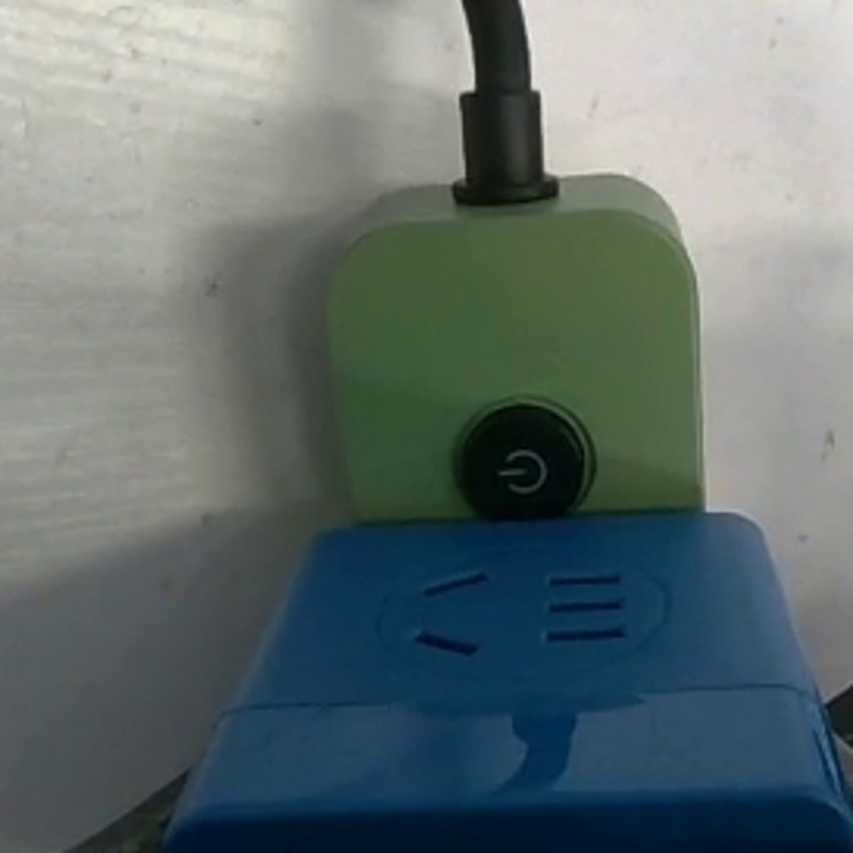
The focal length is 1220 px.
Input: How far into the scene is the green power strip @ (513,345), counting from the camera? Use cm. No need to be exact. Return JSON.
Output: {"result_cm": 15}
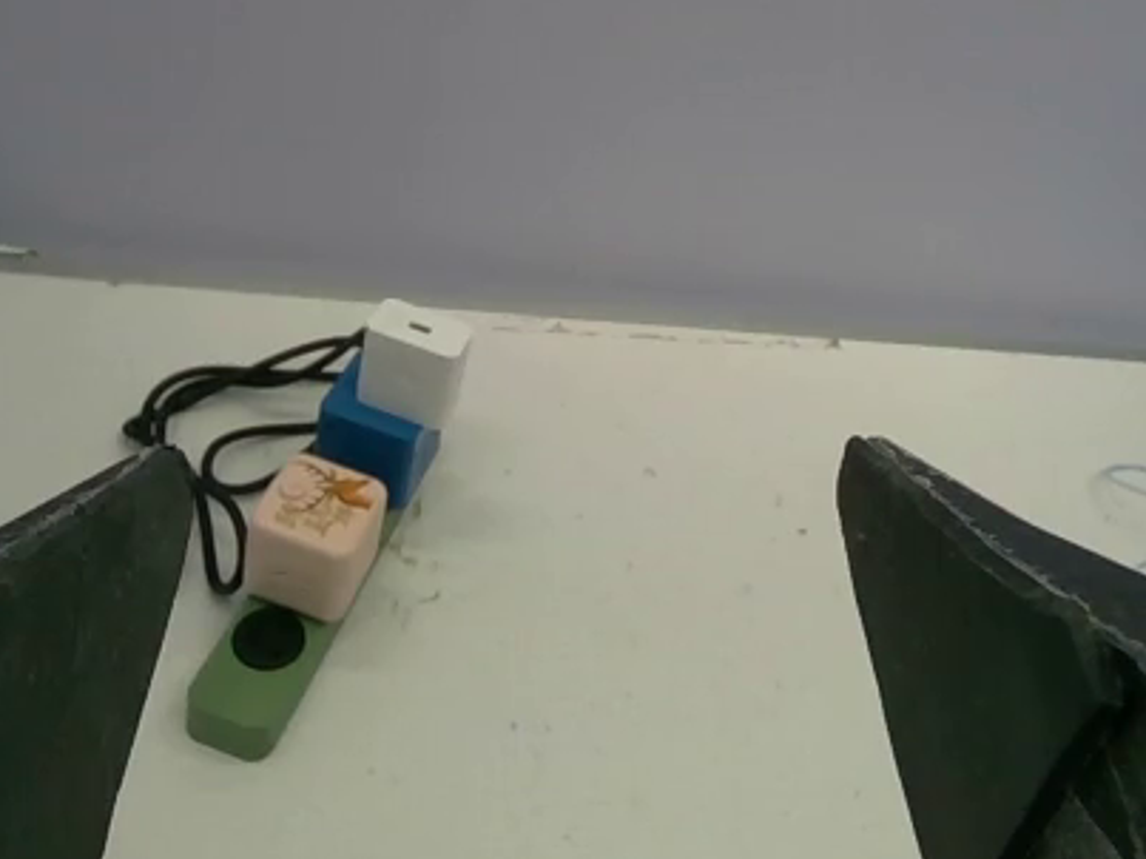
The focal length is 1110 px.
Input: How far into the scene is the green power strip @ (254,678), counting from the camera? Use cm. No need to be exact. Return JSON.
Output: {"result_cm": 54}
